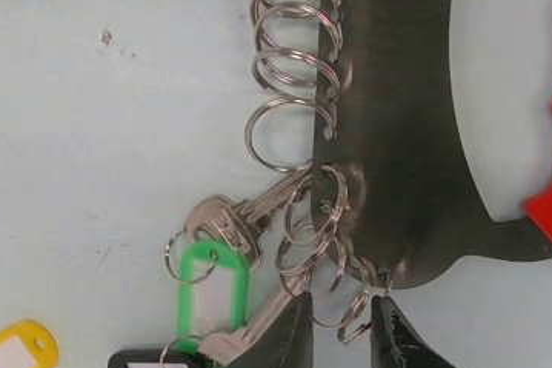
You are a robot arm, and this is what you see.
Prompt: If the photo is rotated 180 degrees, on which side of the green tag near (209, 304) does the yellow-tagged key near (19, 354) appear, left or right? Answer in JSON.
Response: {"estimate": "right"}

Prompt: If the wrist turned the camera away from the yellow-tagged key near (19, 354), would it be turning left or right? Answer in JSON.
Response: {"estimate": "right"}

